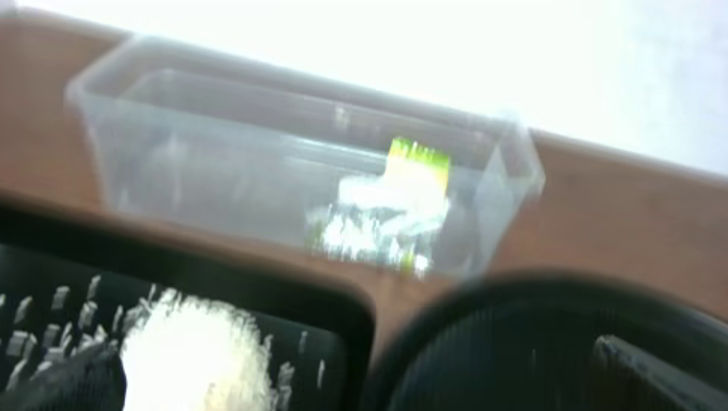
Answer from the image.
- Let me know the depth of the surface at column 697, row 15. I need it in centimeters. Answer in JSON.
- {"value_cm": 50.9}
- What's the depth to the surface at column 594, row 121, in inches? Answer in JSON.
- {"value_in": 23.3}
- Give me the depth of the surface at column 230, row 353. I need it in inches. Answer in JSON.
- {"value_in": 11.2}
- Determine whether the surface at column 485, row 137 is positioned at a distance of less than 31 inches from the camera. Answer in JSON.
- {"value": true}
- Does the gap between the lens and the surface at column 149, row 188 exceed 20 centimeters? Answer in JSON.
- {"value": true}
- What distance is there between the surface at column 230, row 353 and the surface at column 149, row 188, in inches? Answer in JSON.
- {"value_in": 5.4}
